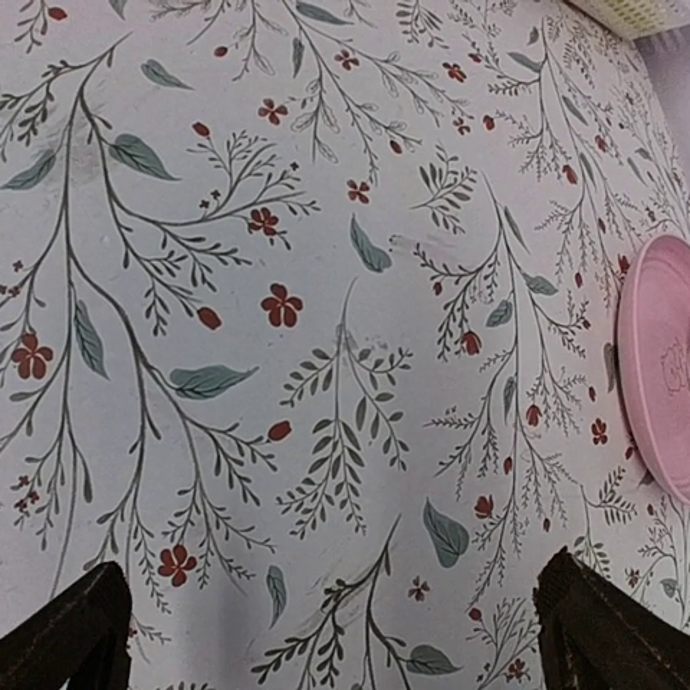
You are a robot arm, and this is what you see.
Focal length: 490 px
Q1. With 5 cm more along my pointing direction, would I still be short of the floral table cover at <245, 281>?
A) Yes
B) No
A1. A)

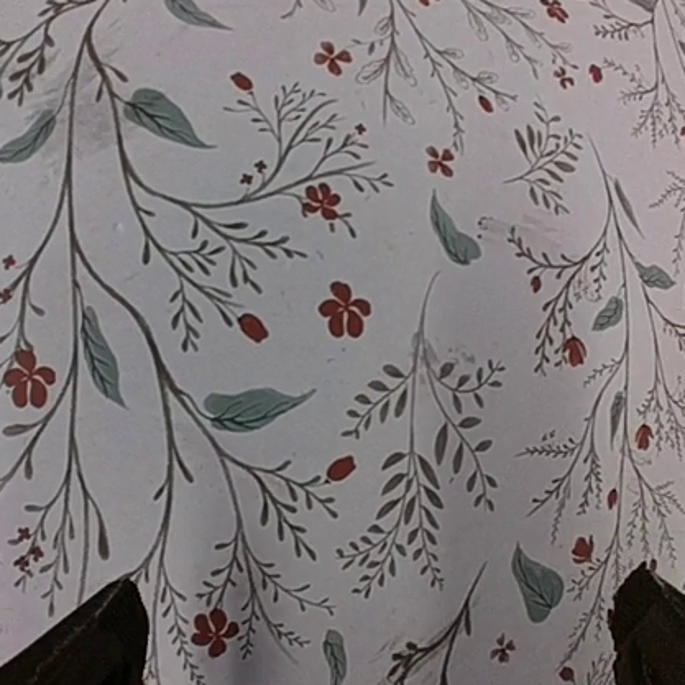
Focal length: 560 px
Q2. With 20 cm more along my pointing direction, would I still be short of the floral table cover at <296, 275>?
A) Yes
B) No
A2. B)

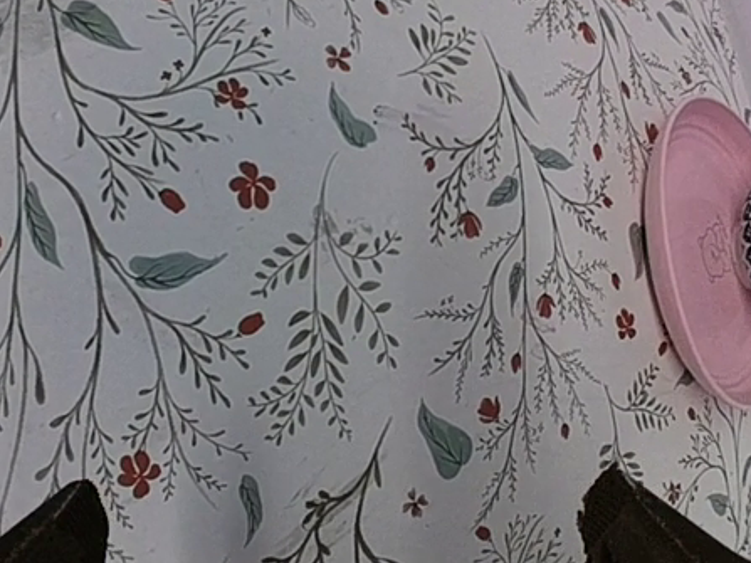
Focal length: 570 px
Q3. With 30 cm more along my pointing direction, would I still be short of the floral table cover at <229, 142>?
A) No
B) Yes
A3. A)

